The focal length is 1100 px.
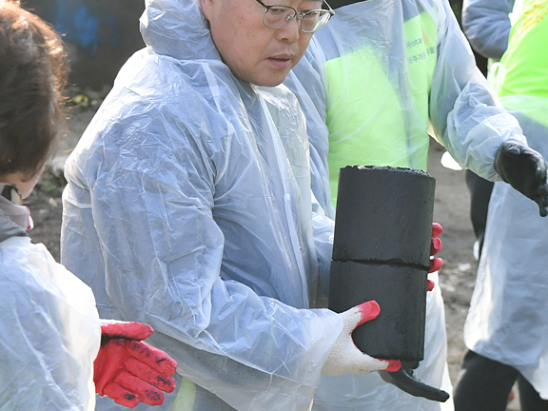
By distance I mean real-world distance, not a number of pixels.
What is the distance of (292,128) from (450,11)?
35.4 inches

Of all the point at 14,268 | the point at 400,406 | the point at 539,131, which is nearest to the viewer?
the point at 14,268

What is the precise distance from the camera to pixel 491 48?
4283 mm

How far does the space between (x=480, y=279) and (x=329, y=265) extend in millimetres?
1595

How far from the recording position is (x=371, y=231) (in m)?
1.82

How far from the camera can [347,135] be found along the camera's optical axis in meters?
2.52

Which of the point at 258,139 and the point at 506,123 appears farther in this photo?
the point at 506,123

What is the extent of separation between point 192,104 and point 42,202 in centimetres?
465

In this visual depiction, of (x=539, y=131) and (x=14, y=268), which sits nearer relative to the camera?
(x=14, y=268)

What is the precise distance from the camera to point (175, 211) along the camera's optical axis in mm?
1656

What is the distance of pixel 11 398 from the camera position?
4.15 feet

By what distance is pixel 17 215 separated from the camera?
1359mm

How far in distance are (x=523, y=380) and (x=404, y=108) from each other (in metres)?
1.35

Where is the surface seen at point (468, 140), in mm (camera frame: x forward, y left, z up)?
(2585, -459, 154)

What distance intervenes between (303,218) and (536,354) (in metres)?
1.62

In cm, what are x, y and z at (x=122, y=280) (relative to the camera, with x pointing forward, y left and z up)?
(169, 23, -11)

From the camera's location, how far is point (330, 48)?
250 cm

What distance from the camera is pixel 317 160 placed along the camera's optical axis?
243 cm

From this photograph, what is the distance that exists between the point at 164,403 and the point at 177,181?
1.25 feet

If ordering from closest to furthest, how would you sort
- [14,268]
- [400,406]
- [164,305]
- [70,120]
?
[14,268] → [164,305] → [400,406] → [70,120]

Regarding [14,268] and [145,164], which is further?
[145,164]

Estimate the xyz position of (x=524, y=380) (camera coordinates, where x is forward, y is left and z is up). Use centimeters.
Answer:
(354, -81, -56)

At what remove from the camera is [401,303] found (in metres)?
1.81
